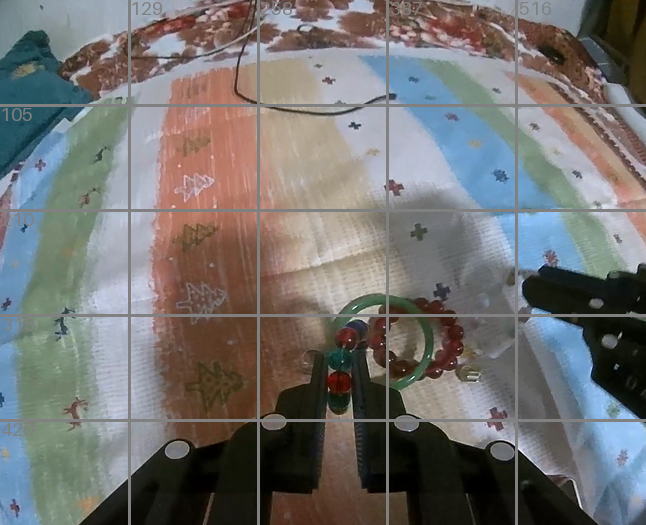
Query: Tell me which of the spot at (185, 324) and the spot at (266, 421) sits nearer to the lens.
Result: The spot at (266, 421)
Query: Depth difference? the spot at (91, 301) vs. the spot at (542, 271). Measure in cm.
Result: Roughly 7.9 cm
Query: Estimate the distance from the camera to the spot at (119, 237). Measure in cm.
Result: Roughly 25.2 cm
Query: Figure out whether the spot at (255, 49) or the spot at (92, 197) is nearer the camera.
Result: The spot at (92, 197)
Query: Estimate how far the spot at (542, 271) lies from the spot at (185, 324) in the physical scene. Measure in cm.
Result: Roughly 23.9 cm
